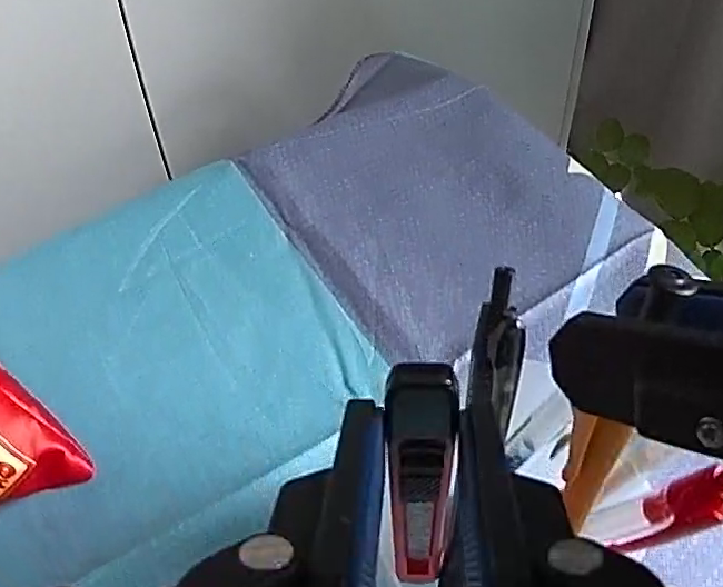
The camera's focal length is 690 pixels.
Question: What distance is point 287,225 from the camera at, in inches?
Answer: 13.4 in

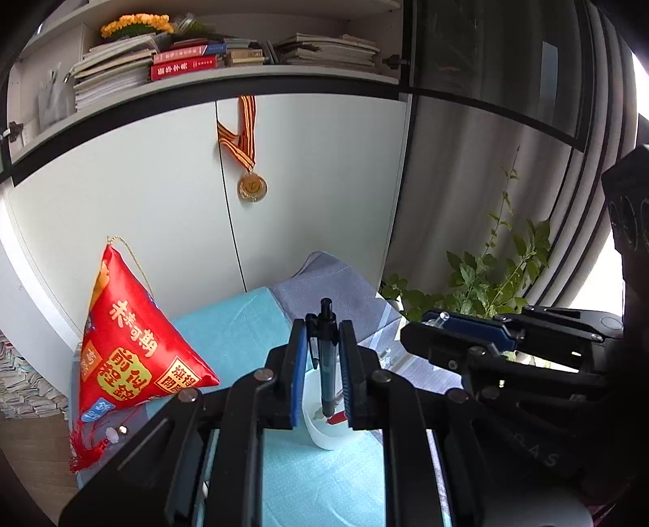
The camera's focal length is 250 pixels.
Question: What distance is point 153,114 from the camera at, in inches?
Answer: 12.3 in

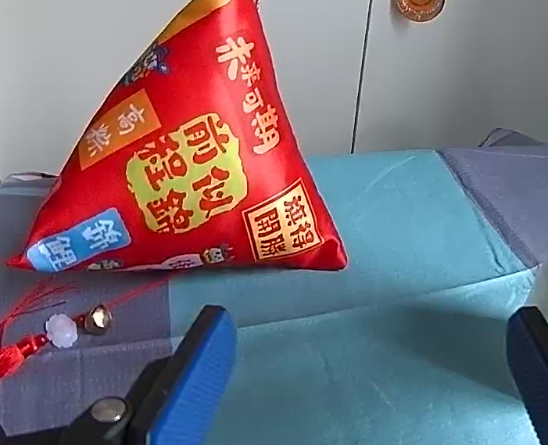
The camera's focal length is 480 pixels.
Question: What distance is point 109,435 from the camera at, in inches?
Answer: 3.0 in

